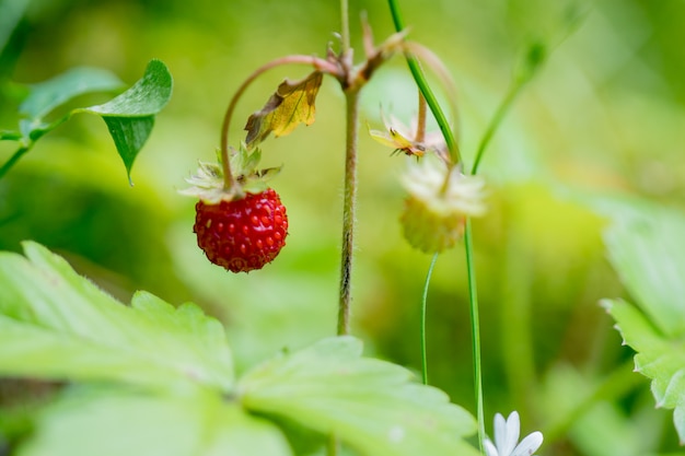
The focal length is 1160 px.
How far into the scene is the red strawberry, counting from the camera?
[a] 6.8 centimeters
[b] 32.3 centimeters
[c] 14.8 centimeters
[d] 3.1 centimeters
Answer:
c
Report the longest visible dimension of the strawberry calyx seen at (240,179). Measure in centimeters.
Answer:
1.3 centimeters
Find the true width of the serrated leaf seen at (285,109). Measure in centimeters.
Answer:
0.5 centimeters
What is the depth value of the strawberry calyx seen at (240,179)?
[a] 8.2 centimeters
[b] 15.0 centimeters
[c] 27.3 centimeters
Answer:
b
